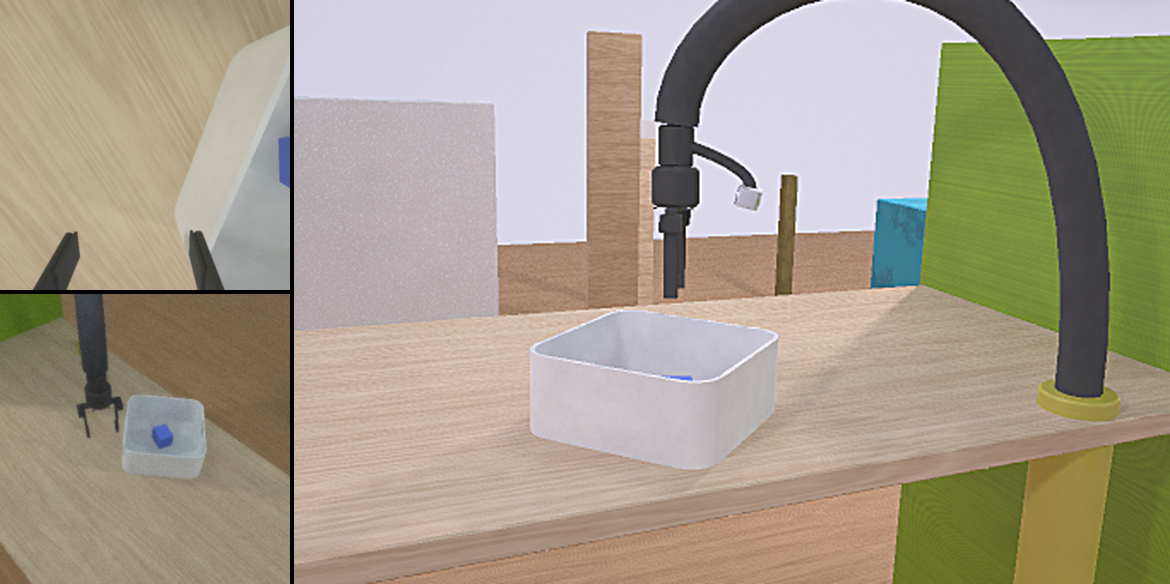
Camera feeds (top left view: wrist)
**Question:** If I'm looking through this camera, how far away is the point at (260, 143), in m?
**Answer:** 0.214

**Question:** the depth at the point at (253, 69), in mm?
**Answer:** 151

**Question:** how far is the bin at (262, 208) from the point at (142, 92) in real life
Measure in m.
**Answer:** 0.178

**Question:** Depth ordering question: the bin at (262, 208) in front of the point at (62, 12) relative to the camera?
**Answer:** No

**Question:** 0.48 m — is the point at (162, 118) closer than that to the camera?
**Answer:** Yes

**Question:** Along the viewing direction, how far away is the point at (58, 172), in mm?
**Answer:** 215

